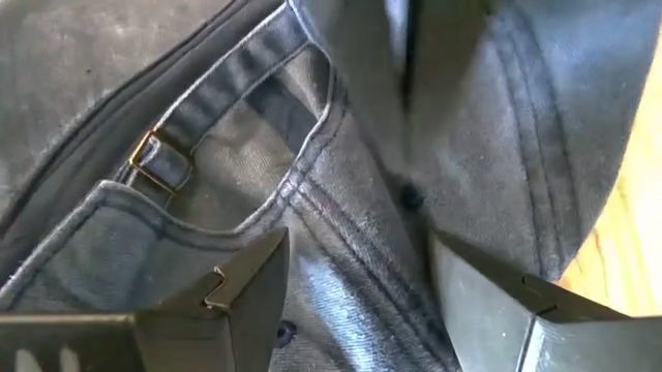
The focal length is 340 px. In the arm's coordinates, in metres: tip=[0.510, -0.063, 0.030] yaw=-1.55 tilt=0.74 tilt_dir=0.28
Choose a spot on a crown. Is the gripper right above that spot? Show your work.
Crown: pixel (352, 226)
Spot straight below the gripper: (364, 248)
Offset right in the image: about -0.003 m
Offset up in the image: about 0.005 m
Image right, in the arm's axes = (cos(yaw), sin(yaw)) = (cos(-1.55), sin(-1.55)) = (0.021, -1.000)
Image up, in the arm's axes = (-sin(yaw), cos(yaw)) = (1.000, 0.021)
Move = offset right * image right + offset up * image up = -0.003 * (0.021, -1.000) + 0.005 * (1.000, 0.021) = (0.005, 0.003) m
Goal = tip + move = (0.510, -0.063) + (0.005, 0.003) = (0.515, -0.060) m
Length of the move = sqrt(0.005^2 + 0.003^2) = 0.006 m
Lined up (within 0.02 m)? 0.006 < 0.02, so yes
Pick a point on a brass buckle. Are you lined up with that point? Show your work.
Brass buckle: pixel (155, 155)
Spot straight below the gripper: (364, 248)
Offset right in the image: about -0.081 m
Offset up in the image: about 0.038 m
Image right, in the arm's axes = (cos(yaw), sin(yaw)) = (cos(-1.55), sin(-1.55)) = (0.021, -1.000)
Image up, in the arm's axes = (-sin(yaw), cos(yaw)) = (1.000, 0.021)
Move = offset right * image right + offset up * image up = -0.081 * (0.021, -1.000) + 0.038 * (1.000, 0.021) = (0.036, 0.082) m
Goal = tip + move = (0.510, -0.063) + (0.036, 0.082) = (0.546, 0.019) m
Length of the move = sqrt(0.036^2 + 0.082^2) = 0.090 m
Lined up (within 0.02 m)? 0.090 >= 0.02, so no
